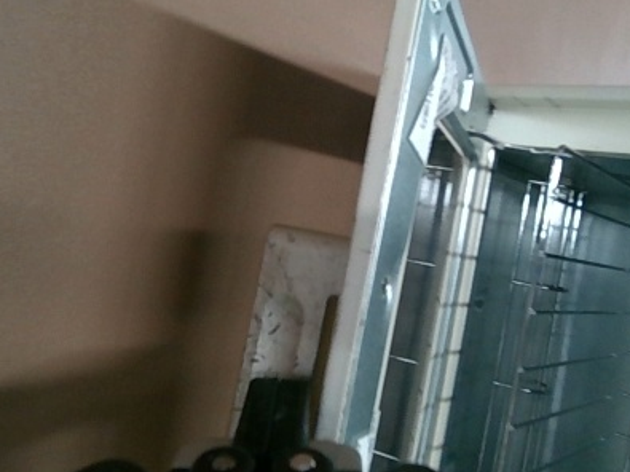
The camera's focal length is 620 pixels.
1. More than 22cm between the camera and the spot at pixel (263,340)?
No
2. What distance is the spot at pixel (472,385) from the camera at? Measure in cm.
32.7cm
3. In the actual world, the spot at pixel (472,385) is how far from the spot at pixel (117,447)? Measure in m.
0.187m
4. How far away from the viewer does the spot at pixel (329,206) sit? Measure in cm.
28.1cm
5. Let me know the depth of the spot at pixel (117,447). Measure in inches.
8.5in
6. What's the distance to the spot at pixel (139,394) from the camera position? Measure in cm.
21.9cm
